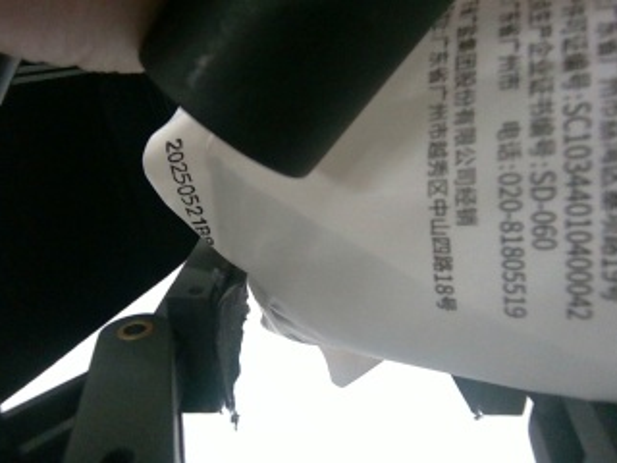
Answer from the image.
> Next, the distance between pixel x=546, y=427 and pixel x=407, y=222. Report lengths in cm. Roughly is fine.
4 centimetres.
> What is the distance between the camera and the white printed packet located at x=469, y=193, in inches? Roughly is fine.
2 inches.
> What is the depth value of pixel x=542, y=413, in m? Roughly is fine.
0.06 metres.
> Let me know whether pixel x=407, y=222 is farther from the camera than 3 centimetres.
Yes.
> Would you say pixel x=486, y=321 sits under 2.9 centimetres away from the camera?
No.
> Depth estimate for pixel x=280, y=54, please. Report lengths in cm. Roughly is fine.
5 centimetres.
